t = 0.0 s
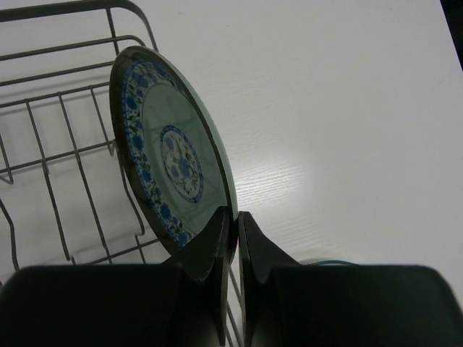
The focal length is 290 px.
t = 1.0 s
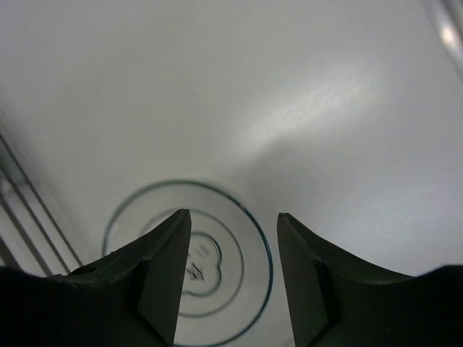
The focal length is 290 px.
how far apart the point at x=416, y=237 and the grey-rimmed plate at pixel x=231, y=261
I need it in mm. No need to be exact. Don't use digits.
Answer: Two hundred three millimetres.
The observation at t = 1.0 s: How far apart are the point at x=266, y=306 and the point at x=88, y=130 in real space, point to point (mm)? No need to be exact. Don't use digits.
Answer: Three hundred millimetres.
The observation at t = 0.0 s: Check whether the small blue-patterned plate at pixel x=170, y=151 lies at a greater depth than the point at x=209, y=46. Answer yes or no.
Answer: No.
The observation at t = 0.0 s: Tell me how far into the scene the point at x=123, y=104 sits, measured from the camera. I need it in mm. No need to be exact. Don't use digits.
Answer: Two hundred eleven millimetres.
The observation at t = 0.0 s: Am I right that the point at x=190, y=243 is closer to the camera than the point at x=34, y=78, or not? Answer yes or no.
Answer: Yes.
